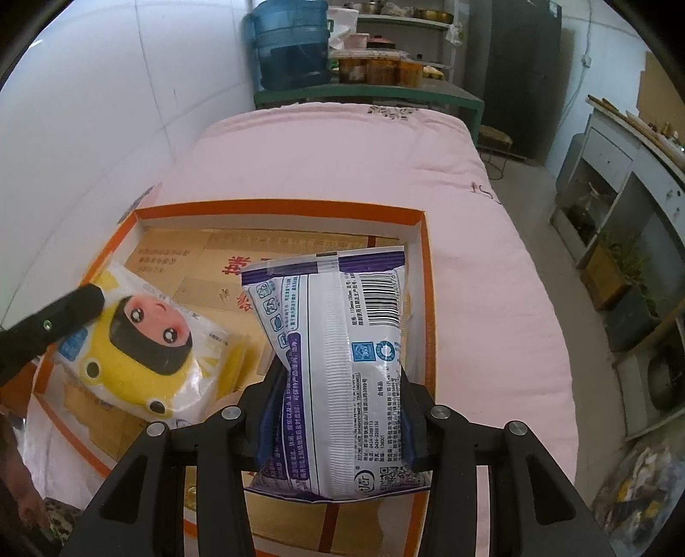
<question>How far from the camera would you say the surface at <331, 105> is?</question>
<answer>I'd say 40.8 cm.</answer>
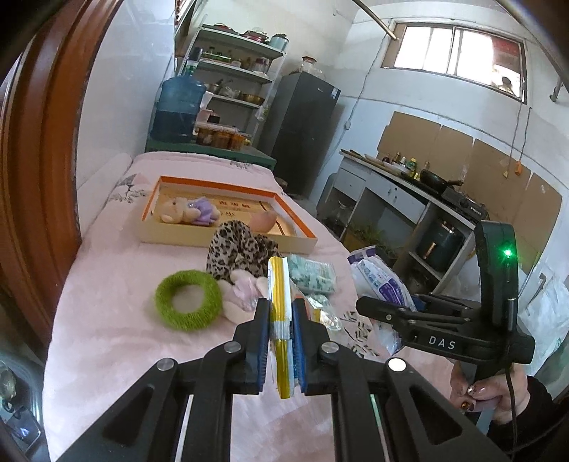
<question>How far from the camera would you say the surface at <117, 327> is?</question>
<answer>I'd say 15.8 cm.</answer>
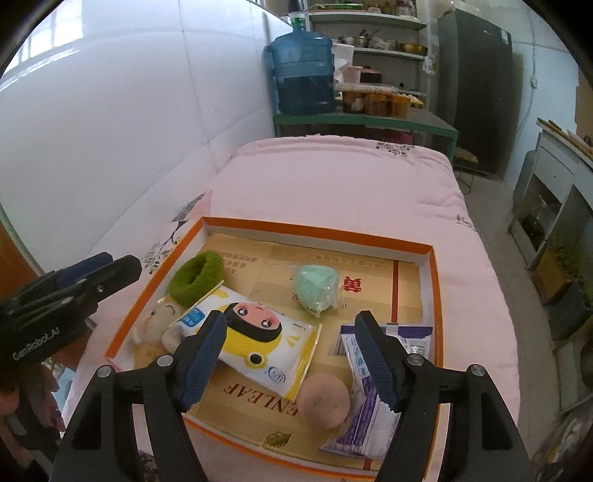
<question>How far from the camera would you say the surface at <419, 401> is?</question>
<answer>I'd say 5.2 cm.</answer>
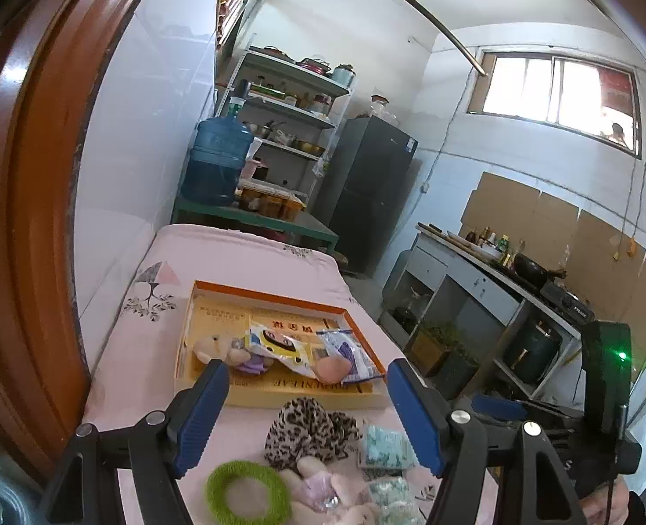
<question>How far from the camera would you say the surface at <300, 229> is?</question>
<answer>I'd say 128.6 cm.</answer>
